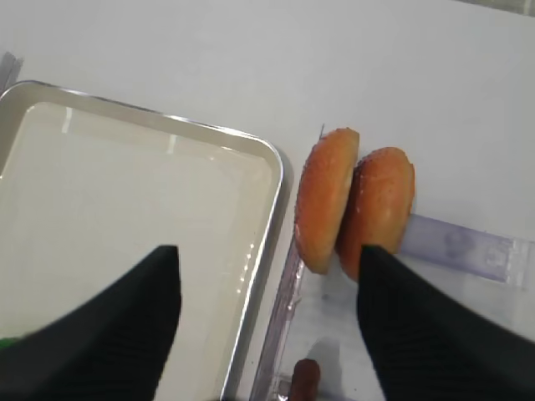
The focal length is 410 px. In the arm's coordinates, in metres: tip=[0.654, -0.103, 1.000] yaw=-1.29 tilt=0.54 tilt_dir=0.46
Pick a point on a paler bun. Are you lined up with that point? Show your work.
Paler bun: pixel (328, 173)
Where the gripper would land: (294, 257)
Offset right in the picture ≈ 0.023 m
Offset up in the picture ≈ 0.048 m
Picture right, in the arm's axes = (cos(yaw), sin(yaw)) = (cos(-1.29), sin(-1.29)) = (0.277, -0.961)
Picture up, in the arm's axes = (-sin(yaw), cos(yaw)) = (0.961, 0.277)
Move = offset right × picture right + offset up × picture up = 0.023 × (0.277, -0.961) + 0.048 × (0.961, 0.277) = (0.052, -0.009) m
Target = tip + move = (0.654, -0.103) + (0.052, -0.009) = (0.706, -0.112) m
Distance to move = √(0.052² + (-0.009)²) = 0.053 m
Lined up (within 0.02 m)? 0.053 ≥ 0.02, so no
